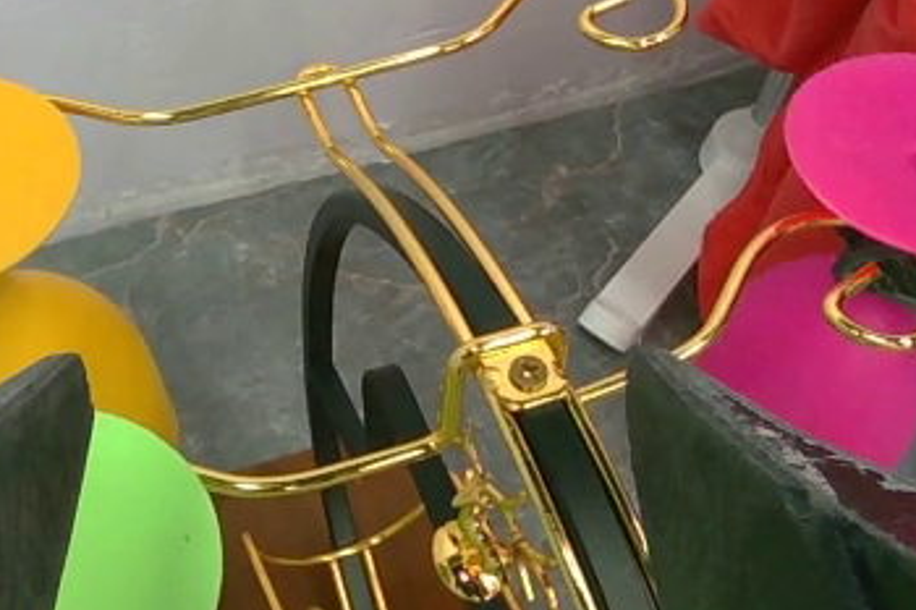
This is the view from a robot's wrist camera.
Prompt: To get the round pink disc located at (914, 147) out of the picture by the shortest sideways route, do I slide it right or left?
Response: right

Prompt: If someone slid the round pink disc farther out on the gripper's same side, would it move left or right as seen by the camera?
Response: right

